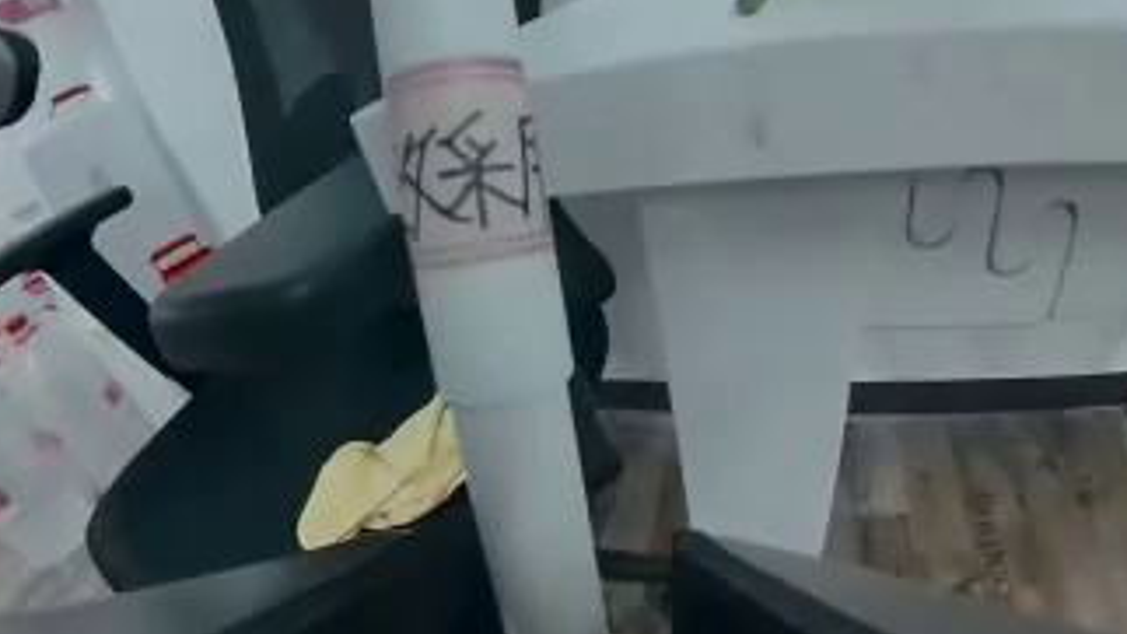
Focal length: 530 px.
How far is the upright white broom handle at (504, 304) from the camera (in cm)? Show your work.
Actual span ≈ 2.1 cm
Opposite edges: (425, 317), (560, 295)
Span in pixels = √((560 - 425)² + (317 - 295)²) = 137 px
Distance = focal length × actual span / span in pixels = 530 × 2.1 / 137 = 8.1 cm
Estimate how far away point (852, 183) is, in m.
0.10
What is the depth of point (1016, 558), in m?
0.58
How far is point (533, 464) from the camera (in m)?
0.08
